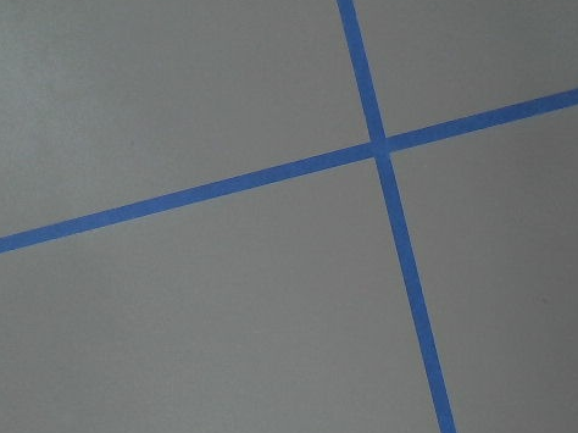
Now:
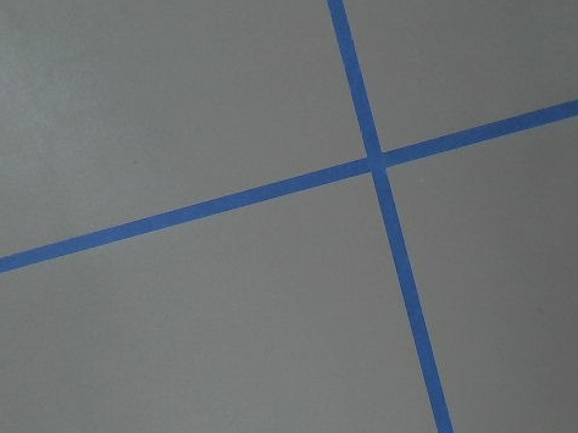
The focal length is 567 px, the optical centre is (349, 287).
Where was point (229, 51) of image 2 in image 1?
[231, 31]
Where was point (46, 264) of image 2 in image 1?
[40, 246]
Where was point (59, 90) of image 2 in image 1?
[54, 68]
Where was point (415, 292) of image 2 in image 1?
[417, 280]
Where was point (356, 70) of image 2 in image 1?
[361, 52]
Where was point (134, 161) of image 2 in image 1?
[131, 142]
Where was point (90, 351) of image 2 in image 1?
[84, 337]
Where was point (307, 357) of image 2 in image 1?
[307, 346]
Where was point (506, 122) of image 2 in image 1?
[513, 108]
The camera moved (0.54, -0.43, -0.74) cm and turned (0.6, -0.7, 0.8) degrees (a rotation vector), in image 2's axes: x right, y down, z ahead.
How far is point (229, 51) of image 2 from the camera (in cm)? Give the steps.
Match in image 1: (231, 31)
Lens distortion: small
Without the rotation = (231, 31) rotated by (-0.6, 0.7, -0.8) degrees = (235, 40)
Disparity in y = 40 - 51 = -11 px
Pixels from centre = 40 - 287 = -247 px
Depth = (focal length * move down - pixels from centre * move ahead) / disparity = (567 * (-0.43) - (-247) * (-0.74)) / (-11) = (-243.81 - 182.78) / (-11) = -426.59 / (-11) = 38.8 cm
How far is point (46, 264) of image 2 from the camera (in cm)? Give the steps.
Match in image 1: (40, 246)
Lens distortion: small
Without the rotation = (40, 246) rotated by (-0.6, 0.7, -0.8) degrees = (49, 256)
Disparity in y = 256 - 264 = -8 px, too small to triangulate
Depth ~ 39.5 cm
